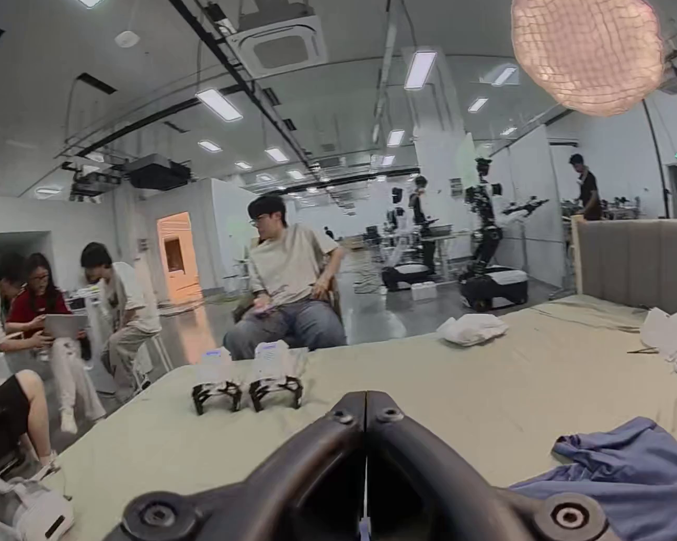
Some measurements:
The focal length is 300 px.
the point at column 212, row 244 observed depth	691.6 cm.
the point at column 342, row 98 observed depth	685.2 cm.
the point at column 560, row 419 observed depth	45.4 cm.
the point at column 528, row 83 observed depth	578.6 cm.
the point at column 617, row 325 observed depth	70.8 cm.
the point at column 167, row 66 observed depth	432.1 cm.
